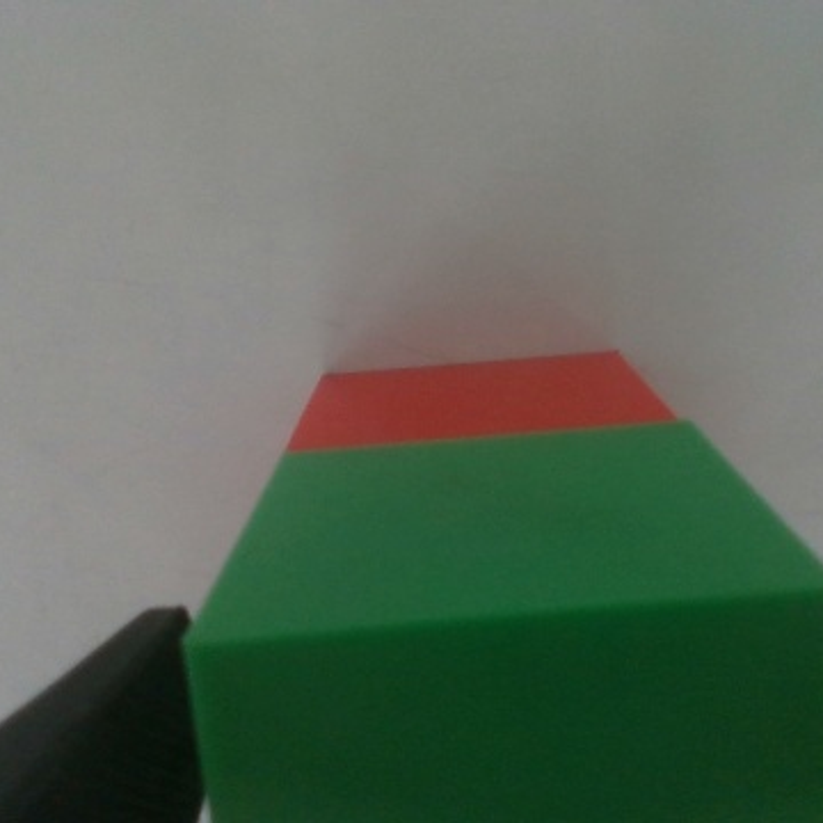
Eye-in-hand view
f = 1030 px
Question: Before approaching the green cube, how far must I move horizontally and vertically to be lined up?
A. left: 0.2 cm, down: 2.3 cm
B. left: 0.2 cm, up: 2.3 cm
Answer: B.

